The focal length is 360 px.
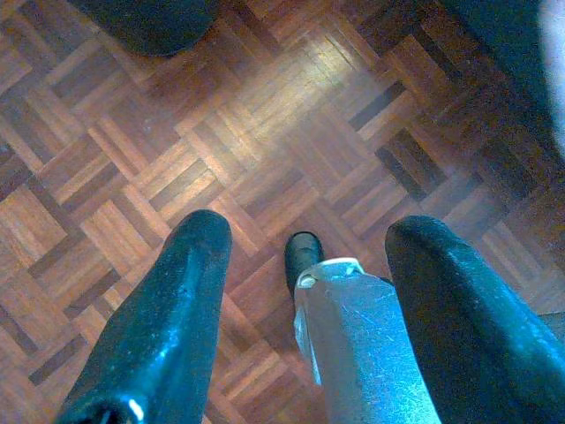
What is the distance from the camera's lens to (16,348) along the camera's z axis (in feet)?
2.098

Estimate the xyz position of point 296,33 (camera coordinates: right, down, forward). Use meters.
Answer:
(0.025, -0.334, 0.662)

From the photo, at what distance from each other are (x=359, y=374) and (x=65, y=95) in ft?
2.408

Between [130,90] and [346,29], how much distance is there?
0.419m

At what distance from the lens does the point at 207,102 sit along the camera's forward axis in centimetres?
65.7

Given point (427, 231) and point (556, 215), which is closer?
point (427, 231)

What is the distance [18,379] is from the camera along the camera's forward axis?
0.636m

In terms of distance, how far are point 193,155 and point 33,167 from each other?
29.6 cm

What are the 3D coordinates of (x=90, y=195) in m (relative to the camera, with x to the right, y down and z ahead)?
(-0.354, -0.030, 0.652)

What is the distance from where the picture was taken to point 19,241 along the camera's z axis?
647mm

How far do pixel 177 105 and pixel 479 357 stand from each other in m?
0.678

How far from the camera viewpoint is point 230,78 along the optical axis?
658mm

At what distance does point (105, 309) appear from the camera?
646mm

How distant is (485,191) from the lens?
657 mm

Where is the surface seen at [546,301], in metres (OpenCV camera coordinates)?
(0.489, 0.167, 0.654)

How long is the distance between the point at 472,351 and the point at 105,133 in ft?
2.348

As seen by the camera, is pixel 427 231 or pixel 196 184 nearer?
pixel 427 231

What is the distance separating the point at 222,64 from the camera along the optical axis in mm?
659

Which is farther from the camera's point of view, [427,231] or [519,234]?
[519,234]

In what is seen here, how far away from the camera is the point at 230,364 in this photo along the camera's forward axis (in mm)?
641

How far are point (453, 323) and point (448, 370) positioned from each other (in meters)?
0.011
